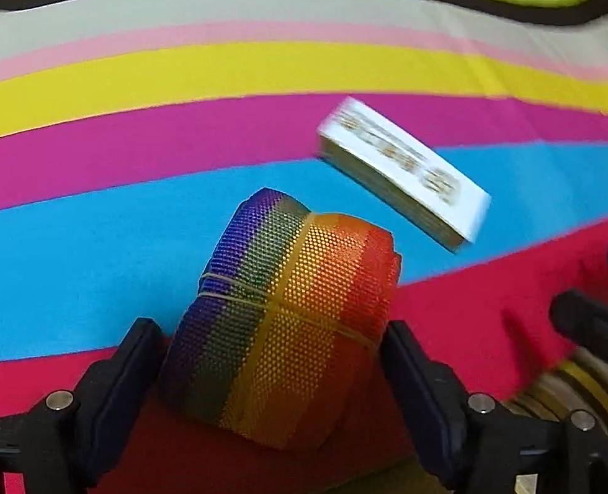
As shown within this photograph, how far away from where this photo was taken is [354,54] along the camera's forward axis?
0.696ft

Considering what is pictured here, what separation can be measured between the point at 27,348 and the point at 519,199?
247mm

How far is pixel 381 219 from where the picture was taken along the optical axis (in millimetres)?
164

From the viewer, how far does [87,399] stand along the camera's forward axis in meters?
0.071

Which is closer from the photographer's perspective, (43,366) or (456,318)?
(43,366)

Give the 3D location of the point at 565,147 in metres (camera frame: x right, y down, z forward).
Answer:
(0.204, -0.071, 0.237)

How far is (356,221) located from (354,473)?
89 mm

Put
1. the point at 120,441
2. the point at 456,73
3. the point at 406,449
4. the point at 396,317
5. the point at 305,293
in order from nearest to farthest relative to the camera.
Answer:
the point at 120,441 < the point at 305,293 < the point at 406,449 < the point at 396,317 < the point at 456,73

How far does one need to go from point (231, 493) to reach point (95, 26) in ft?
0.814

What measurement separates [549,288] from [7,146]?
0.922 feet

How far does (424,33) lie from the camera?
247mm

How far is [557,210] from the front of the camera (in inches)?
7.93

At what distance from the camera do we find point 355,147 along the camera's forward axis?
0.156m

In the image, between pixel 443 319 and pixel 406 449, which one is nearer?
pixel 406 449

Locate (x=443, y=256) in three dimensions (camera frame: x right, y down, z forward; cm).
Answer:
(6.3, 0.5, 16.4)

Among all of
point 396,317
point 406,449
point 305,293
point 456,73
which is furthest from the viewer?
point 456,73

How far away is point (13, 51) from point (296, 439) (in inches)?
9.65

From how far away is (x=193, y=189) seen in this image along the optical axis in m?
0.148

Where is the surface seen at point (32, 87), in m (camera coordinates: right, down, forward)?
(-0.140, -0.081, 0.148)

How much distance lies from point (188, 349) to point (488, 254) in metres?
0.145

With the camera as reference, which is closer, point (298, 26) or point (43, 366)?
point (43, 366)

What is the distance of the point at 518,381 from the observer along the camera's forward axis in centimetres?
14.9

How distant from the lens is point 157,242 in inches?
5.35
